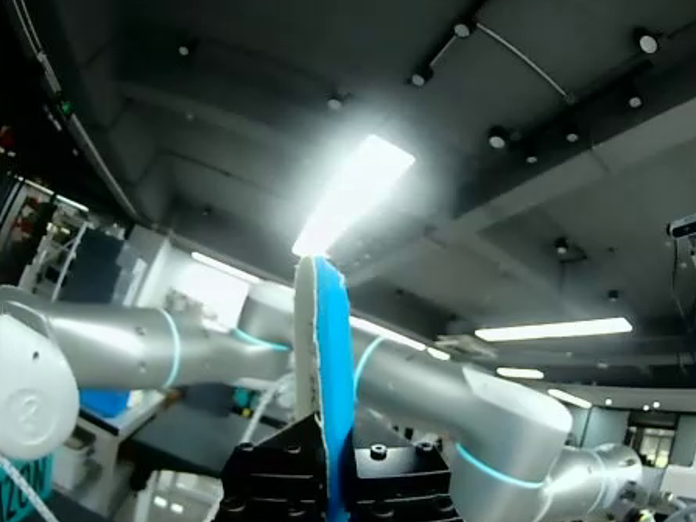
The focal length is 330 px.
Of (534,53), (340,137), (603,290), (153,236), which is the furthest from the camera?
(153,236)

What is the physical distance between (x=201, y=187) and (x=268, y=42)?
253.1cm

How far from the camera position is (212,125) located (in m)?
2.868

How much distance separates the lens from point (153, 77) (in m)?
2.344

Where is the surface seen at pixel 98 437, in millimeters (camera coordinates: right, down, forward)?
(-1080, 726, 963)

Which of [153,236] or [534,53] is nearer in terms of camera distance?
[534,53]

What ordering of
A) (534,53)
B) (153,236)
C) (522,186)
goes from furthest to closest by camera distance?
(153,236), (522,186), (534,53)

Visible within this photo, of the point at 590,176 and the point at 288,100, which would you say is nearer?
the point at 590,176

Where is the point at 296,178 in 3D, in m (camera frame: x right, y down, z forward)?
(-0.514, -0.849, 3.268)

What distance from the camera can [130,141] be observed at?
3150 mm

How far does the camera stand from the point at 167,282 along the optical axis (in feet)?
15.030

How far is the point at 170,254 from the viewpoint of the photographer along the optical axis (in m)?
4.734

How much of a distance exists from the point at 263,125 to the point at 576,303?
3.746 metres

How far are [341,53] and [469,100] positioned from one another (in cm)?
89.7

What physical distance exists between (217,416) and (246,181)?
2.578 m

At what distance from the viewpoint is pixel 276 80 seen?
2251 mm

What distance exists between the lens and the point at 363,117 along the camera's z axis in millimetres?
2390

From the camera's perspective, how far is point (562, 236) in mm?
2642

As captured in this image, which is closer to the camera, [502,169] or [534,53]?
[534,53]

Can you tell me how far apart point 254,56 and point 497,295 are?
12.102 feet

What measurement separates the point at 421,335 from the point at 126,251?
432.4 centimetres

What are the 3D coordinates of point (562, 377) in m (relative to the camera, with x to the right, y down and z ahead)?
(4.219, 2.119, 5.115)

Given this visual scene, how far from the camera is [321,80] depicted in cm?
216.8
